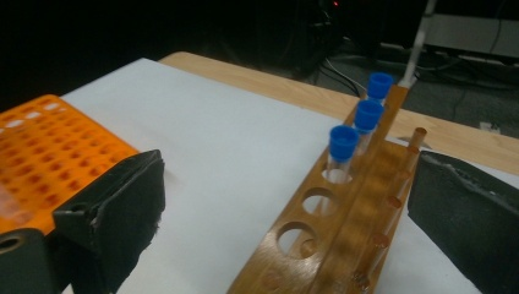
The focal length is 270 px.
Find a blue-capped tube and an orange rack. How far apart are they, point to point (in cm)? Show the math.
Blue-capped tube: at (343, 134), depth ≈ 15.6 cm
Orange rack: at (58, 150), depth ≈ 28.9 cm
Offset in the image plane ≈ 27.0 cm
Depth offset = 28.9 − 15.6 = 13.3 cm
Total distance = √(offset in the image plane² + depth offset²) = √(27.0² + 13.3²) = 30.1 cm
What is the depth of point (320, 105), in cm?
43.0
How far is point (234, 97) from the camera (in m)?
0.431
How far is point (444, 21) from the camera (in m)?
1.298
